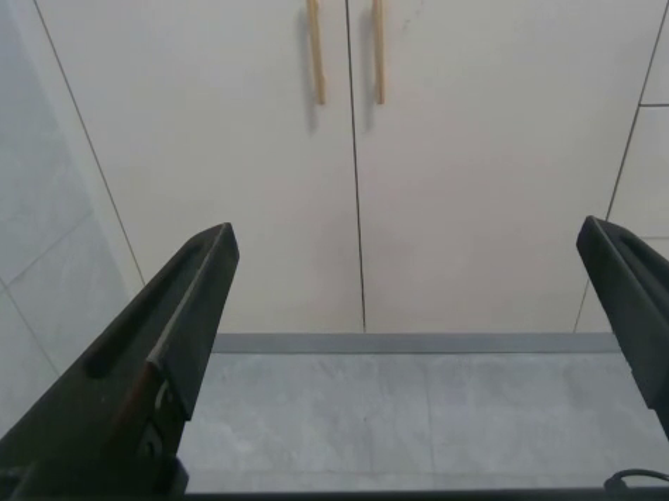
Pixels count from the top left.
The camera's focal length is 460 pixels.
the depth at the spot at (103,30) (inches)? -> ~25.1 inches
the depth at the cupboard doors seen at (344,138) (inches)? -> ~27.5 inches
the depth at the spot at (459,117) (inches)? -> ~26.1 inches
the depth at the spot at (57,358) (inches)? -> ~27.9 inches
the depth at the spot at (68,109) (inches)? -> ~27.6 inches
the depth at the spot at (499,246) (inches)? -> ~30.8 inches
